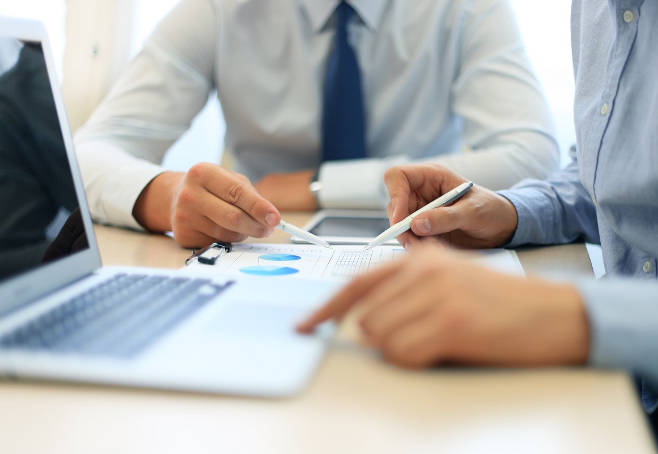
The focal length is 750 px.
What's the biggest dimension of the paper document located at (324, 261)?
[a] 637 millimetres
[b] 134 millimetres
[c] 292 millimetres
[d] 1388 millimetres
c
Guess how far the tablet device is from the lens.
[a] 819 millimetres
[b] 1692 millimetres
a
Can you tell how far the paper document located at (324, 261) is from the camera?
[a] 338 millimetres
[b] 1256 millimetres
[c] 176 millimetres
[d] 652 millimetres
d
